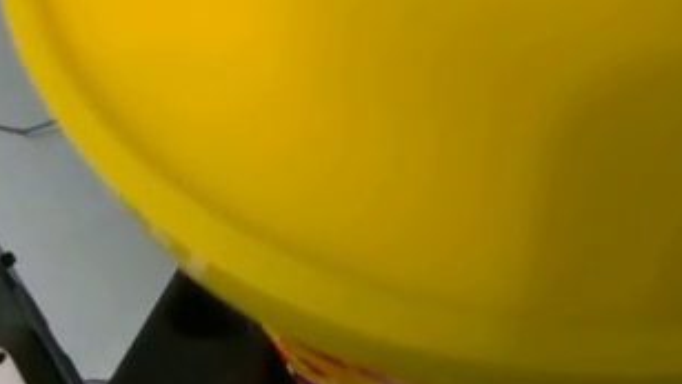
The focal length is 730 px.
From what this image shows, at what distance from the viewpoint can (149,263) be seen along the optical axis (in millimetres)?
1322

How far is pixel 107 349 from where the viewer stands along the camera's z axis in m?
1.29

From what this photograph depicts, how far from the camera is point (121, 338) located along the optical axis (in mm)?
1286

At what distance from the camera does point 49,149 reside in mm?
1461

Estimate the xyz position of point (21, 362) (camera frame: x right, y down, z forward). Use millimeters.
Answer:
(-182, 98, 443)

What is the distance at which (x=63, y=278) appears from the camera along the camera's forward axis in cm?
135.6

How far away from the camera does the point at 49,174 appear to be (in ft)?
4.74

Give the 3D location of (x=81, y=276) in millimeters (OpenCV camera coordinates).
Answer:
(-456, 148, 1350)

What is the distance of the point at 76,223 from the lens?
4.562ft

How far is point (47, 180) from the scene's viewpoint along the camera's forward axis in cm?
143.9

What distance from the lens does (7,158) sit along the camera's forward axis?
148.1 cm
